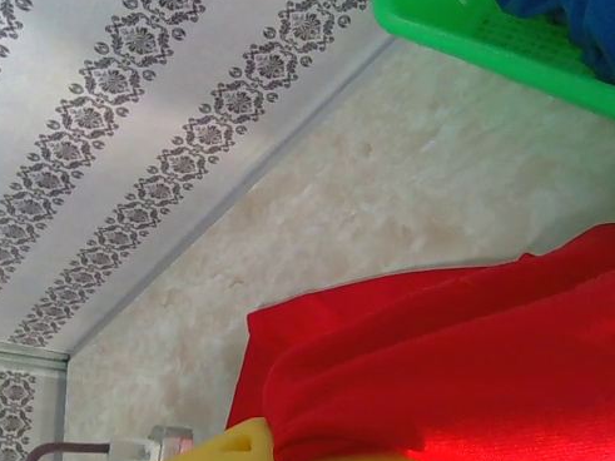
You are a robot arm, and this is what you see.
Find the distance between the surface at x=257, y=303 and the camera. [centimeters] 56.4 cm
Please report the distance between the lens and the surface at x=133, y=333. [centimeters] 75.6 cm
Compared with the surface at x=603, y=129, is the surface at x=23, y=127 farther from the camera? yep
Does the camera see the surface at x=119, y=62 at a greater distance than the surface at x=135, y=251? nope
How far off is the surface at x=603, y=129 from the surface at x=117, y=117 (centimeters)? 48.7 cm
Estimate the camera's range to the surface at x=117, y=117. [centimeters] 57.7 cm
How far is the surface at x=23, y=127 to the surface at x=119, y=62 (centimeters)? 14.6 cm
